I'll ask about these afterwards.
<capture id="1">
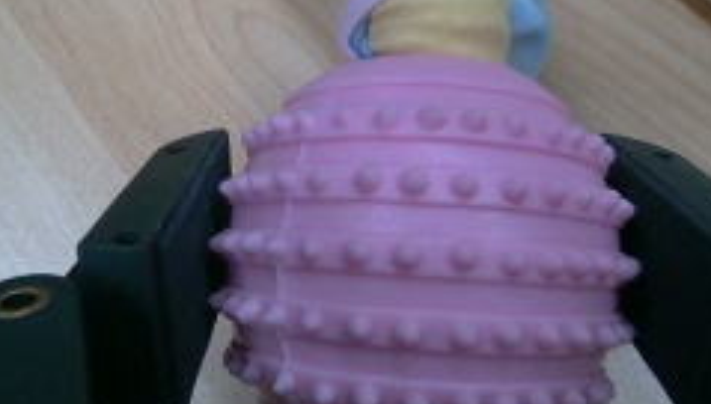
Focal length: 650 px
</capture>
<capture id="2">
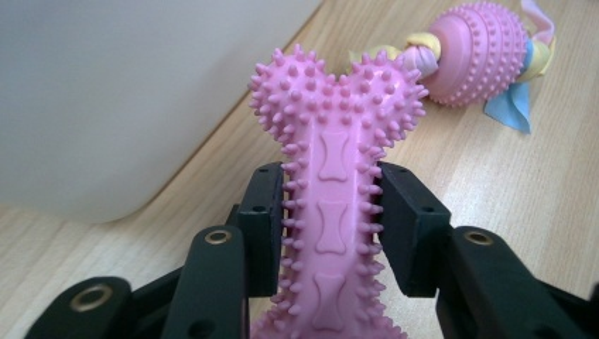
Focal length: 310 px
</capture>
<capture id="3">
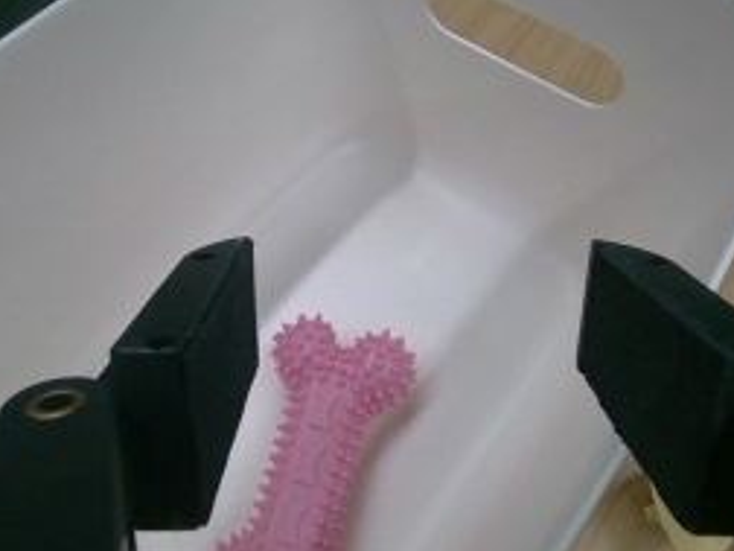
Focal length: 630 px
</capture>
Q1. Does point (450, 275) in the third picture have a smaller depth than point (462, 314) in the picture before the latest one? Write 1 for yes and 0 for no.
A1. 0

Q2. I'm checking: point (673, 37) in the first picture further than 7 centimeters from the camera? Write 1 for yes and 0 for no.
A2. 1

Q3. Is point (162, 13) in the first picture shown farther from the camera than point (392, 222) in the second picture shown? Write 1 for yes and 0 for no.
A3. 1

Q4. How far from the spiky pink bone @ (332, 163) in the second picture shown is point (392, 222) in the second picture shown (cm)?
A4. 2.3 centimeters

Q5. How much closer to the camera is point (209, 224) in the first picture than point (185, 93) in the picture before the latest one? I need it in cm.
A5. 5.1 centimeters

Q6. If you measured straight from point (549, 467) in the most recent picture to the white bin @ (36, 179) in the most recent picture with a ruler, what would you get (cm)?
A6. 21.8 centimeters

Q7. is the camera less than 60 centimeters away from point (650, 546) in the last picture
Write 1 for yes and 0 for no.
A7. 1

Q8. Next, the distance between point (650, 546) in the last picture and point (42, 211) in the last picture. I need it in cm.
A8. 25.6 centimeters

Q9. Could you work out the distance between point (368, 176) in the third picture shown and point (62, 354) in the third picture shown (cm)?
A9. 16.1 centimeters

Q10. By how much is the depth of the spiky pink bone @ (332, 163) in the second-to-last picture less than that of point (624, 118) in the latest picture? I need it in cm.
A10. 14.0 centimeters

